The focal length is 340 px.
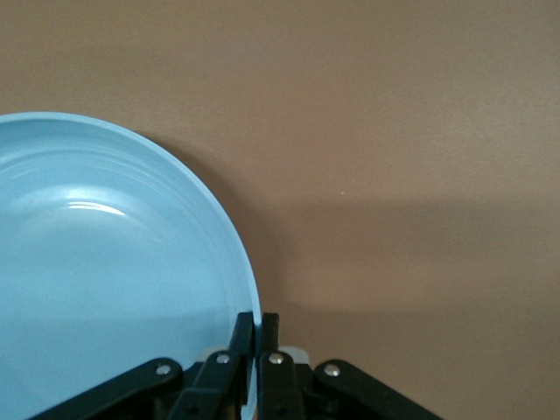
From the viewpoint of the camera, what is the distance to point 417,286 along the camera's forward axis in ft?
0.58

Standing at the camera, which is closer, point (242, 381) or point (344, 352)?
point (242, 381)

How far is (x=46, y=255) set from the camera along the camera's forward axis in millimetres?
170

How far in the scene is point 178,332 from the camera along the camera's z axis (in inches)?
6.86

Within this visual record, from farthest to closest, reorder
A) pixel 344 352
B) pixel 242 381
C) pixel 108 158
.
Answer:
pixel 344 352 > pixel 108 158 > pixel 242 381

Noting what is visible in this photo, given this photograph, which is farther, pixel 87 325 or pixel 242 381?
pixel 87 325

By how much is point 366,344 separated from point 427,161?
0.10 m

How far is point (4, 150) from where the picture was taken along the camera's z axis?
15.4cm

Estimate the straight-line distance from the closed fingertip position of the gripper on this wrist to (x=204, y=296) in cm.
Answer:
3.4

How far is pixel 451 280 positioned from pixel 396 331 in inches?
1.54

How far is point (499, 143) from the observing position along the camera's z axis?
6.70 inches

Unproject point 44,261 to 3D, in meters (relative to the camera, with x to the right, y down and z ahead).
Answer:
(-0.121, 0.025, 0.170)

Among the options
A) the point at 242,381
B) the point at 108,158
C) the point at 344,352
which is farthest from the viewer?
the point at 344,352

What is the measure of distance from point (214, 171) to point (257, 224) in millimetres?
34

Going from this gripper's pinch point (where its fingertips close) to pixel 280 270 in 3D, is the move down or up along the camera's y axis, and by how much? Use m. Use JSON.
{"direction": "up", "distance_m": 0.029}

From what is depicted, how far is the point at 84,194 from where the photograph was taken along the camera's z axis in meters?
0.17

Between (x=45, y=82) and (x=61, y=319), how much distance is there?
0.12m

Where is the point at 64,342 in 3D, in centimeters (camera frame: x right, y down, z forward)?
(-11.4, 6.9, 17.6)

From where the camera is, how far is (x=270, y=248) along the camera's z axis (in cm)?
17.5

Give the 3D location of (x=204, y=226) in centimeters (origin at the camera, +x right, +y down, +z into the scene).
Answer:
(-3.8, 0.7, 16.5)

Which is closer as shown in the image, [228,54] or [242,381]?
[242,381]

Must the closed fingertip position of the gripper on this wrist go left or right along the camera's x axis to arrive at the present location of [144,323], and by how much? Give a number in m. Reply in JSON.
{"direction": "left", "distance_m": 0.060}

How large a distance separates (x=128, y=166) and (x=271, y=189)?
70 mm

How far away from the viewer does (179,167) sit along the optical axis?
0.15m

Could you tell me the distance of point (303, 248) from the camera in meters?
0.17

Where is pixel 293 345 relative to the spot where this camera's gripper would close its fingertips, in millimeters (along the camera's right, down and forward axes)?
(17, 11, 16)
